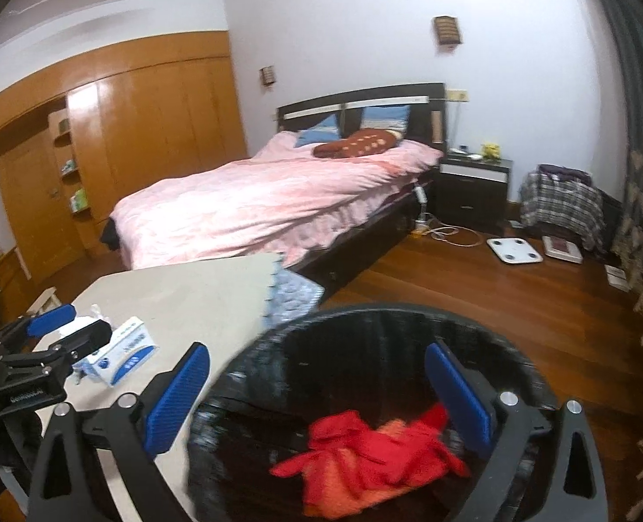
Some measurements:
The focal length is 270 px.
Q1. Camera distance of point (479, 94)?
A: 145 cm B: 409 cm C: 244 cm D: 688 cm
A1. A

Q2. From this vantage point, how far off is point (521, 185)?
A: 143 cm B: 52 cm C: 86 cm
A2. A

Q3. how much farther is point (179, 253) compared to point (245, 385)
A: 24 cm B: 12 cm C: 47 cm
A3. C

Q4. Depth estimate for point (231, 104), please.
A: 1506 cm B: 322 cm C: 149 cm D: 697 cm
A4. B

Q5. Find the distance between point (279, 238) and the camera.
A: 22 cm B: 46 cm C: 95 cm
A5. C

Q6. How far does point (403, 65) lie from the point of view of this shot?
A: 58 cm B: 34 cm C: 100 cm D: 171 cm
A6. D

